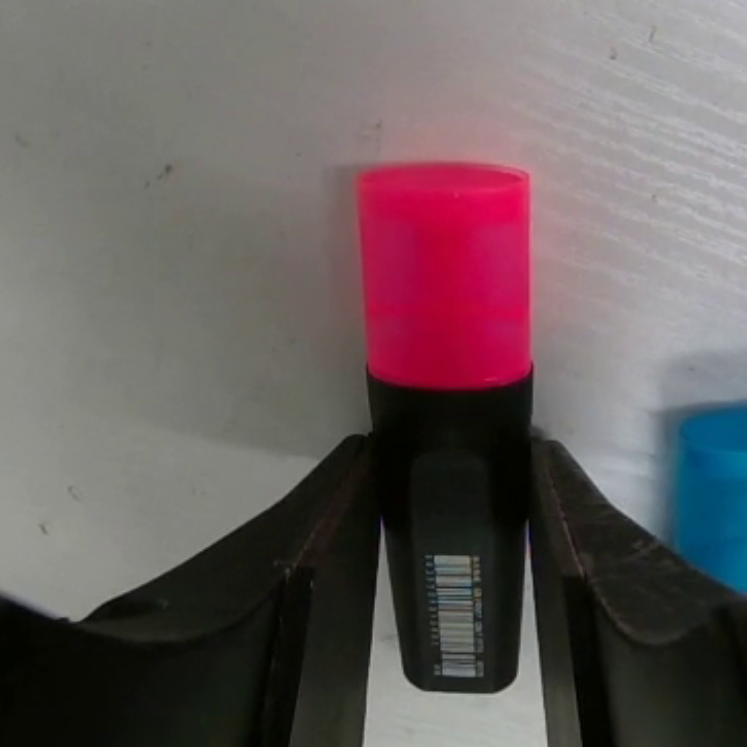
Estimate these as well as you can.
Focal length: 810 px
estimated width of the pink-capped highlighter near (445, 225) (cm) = 2.6
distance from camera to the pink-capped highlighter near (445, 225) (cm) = 11.4
